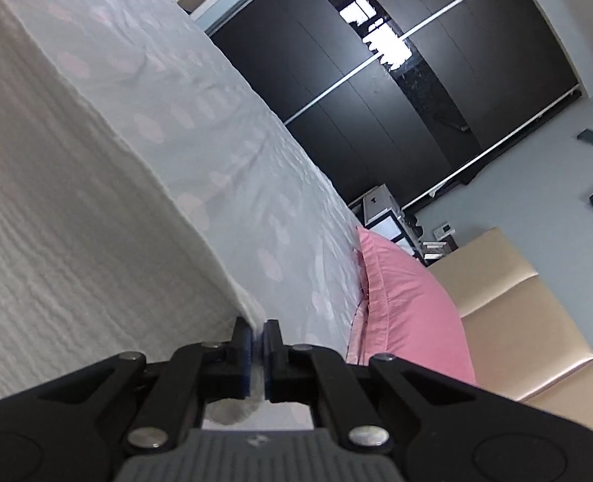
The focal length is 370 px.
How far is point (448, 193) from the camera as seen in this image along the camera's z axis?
2.448m

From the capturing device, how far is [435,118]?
88.55 inches

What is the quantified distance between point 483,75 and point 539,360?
1.927 m

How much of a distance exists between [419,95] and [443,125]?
9.86 inches

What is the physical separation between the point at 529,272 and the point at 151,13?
1.573 metres

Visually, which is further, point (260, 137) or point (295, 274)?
point (260, 137)

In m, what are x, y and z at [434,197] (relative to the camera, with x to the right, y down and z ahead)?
(0.961, -0.300, 2.472)

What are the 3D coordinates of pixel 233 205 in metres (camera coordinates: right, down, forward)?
(-0.120, -0.068, 0.715)

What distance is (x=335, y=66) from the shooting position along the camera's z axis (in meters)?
2.201

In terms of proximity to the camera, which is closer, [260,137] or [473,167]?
[260,137]

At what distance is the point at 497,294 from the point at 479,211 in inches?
35.57

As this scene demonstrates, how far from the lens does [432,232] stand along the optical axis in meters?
2.181

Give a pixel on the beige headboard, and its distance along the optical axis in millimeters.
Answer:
[541,328], 979 millimeters

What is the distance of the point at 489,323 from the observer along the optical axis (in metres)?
1.170

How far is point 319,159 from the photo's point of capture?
2.432 m

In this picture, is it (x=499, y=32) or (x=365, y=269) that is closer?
(x=365, y=269)

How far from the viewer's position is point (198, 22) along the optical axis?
208.9cm

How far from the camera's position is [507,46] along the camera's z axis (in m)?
1.971
